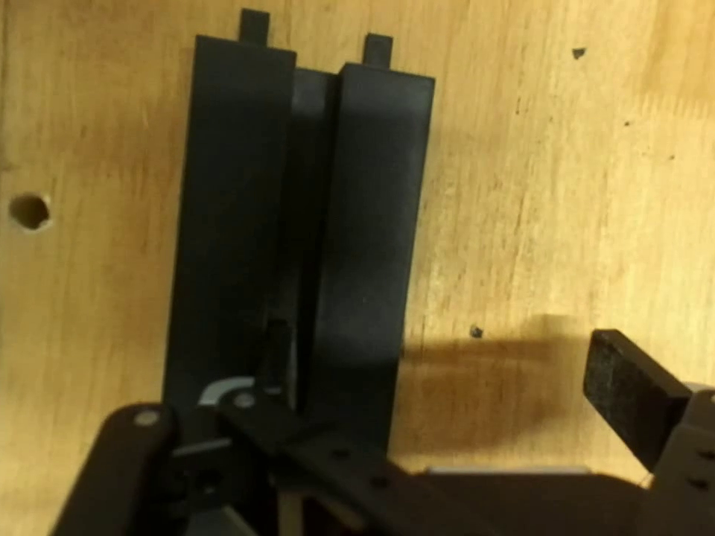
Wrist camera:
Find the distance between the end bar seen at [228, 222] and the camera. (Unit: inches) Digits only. 5.7
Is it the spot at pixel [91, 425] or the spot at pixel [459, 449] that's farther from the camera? spot at pixel [459, 449]
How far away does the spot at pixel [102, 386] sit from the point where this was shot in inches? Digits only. 6.0
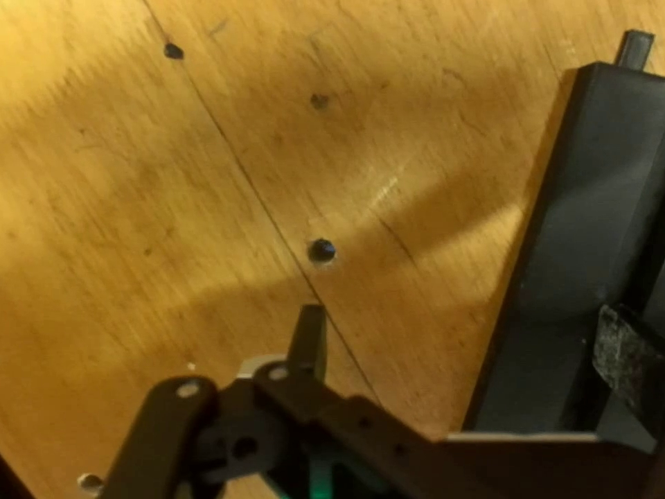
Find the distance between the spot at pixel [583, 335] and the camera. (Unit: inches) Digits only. 6.2
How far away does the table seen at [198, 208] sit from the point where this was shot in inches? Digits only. 6.8
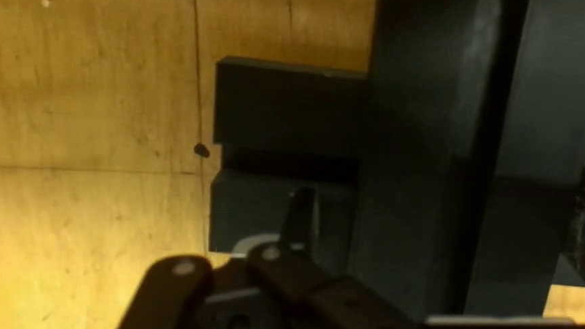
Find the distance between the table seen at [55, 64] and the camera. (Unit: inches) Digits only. 7.8
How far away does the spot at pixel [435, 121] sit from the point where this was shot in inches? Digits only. 5.3
